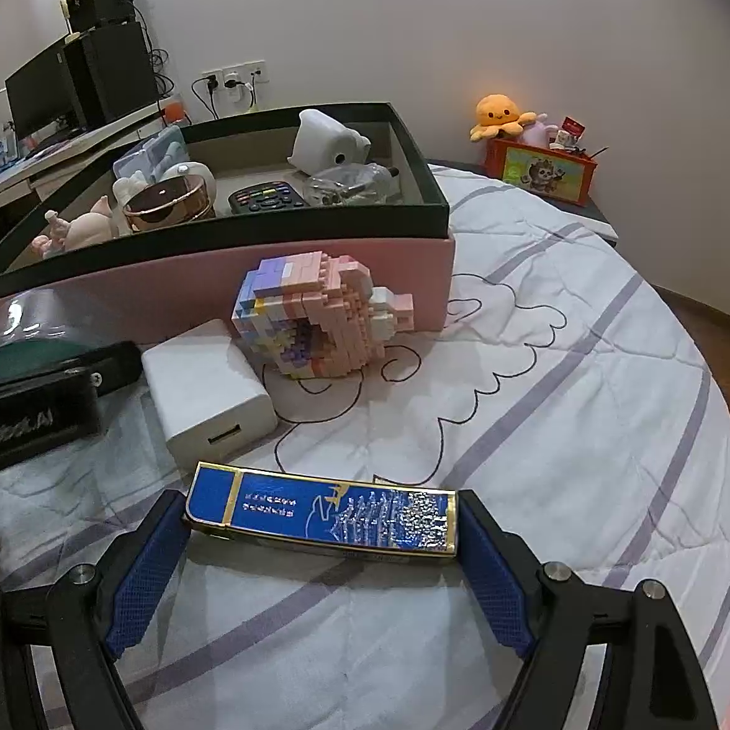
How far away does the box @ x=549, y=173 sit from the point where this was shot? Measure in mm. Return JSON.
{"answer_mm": 812}
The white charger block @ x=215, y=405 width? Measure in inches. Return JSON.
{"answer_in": 1.5}
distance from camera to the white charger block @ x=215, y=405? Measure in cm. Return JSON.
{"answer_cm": 12.5}
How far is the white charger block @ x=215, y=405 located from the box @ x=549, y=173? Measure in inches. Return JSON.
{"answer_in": 46.3}
